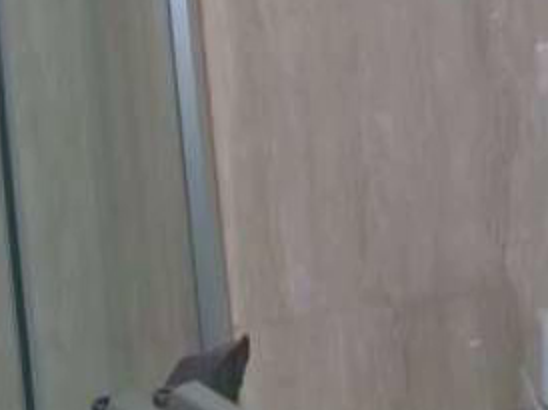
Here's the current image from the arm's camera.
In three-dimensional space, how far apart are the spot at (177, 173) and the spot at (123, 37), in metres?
Straight line: 0.139 metres.
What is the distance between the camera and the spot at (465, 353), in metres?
That's 0.800 metres.
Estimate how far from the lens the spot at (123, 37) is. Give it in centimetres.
Roughly 79.4 centimetres.
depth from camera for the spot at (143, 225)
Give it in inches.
Looks like 30.6 inches.
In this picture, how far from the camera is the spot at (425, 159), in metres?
Estimated at 0.807 metres.
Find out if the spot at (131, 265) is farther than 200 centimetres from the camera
no
